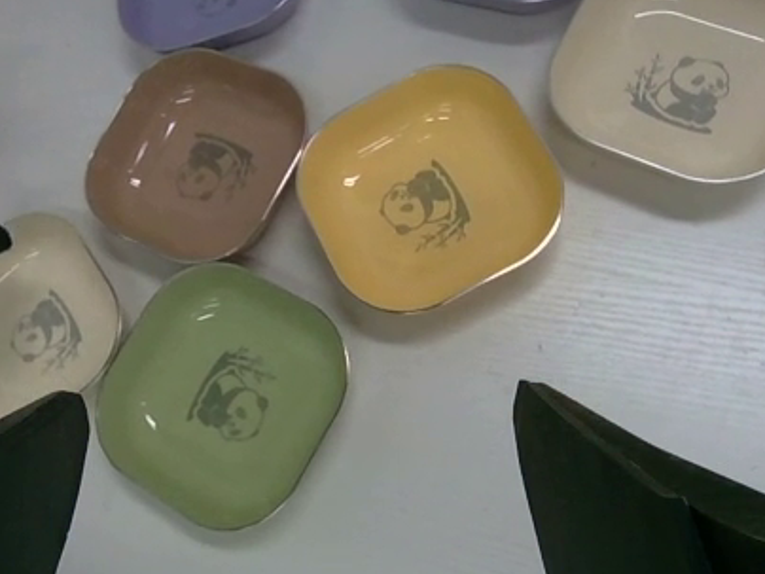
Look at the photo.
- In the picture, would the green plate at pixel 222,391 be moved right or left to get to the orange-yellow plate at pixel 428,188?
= right
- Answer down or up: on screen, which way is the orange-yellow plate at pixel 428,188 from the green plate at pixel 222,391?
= up
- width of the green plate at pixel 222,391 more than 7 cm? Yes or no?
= yes
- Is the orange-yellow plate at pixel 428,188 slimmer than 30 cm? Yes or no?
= yes
